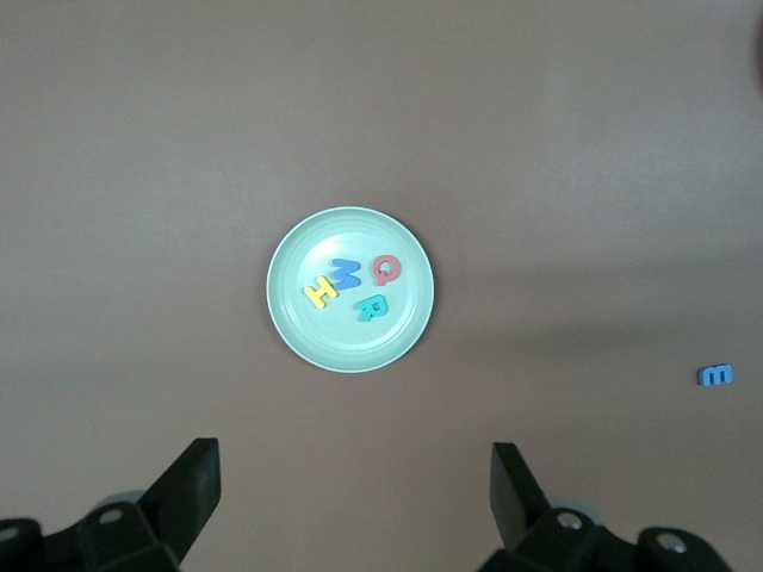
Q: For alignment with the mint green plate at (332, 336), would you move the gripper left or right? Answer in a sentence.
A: Relative to the gripper, the mint green plate at (332, 336) is on the left.
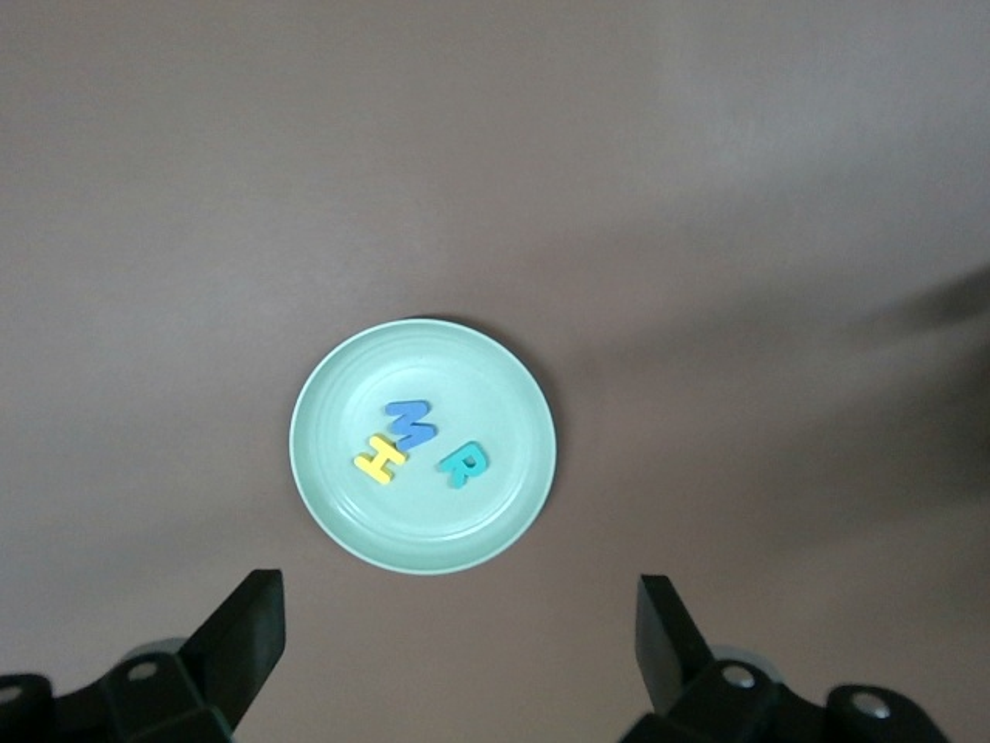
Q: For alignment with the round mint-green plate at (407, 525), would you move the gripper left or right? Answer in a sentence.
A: Relative to the gripper, the round mint-green plate at (407, 525) is on the left.
